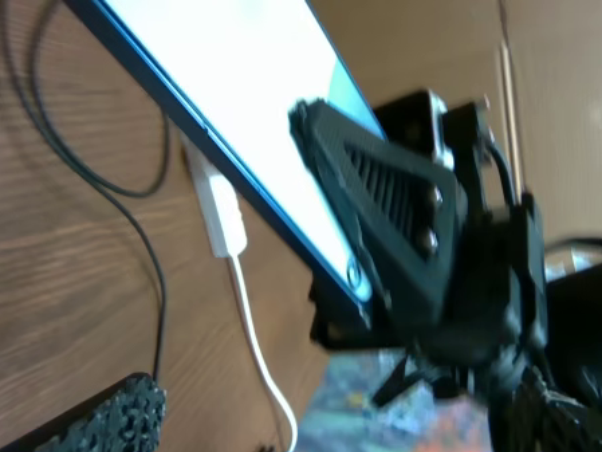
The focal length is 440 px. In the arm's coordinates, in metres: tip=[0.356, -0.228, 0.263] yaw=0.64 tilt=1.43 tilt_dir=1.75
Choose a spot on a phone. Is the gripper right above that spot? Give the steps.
Phone: at (228, 59)
Going straight down, the gripper lands: left of the picture
Gap right in the picture: about -0.041 m (measured in the arm's xy plane; from this camera angle, the point appears right of the landing spot)
Gap up in the picture: about 0.073 m
Picture right, in the arm's axes = (cos(yaw), sin(yaw)) = (cos(0.64), sin(0.64)) = (0.802, 0.597)
Picture up, in the arm's axes = (-sin(yaw), cos(yaw)) = (-0.597, 0.802)
Move = gap right * picture right + gap up * picture up = -0.041 * (0.802, 0.597) + 0.073 * (-0.597, 0.802) = (-0.076, 0.034) m
Target = tip + move = (0.356, -0.228) + (-0.076, 0.034) = (0.280, -0.194) m
Distance to move = sqrt((-0.076)^2 + 0.034^2) = 0.083 m
Lined up (within 0.02 m)? 0.083 >= 0.02, so no
